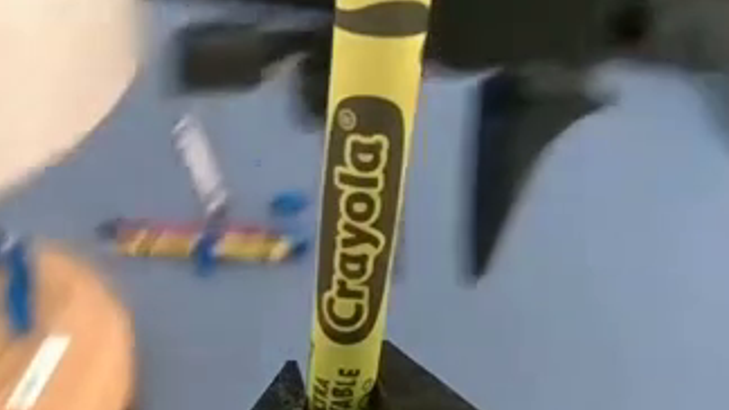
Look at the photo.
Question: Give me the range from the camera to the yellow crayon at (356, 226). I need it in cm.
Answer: The depth is 7.9 centimeters.

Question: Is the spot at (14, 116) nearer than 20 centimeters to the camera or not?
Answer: Yes.

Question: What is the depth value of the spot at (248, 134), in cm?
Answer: 45.0 centimeters.

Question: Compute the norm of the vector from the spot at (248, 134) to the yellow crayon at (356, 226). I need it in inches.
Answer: 15.0 inches or so.

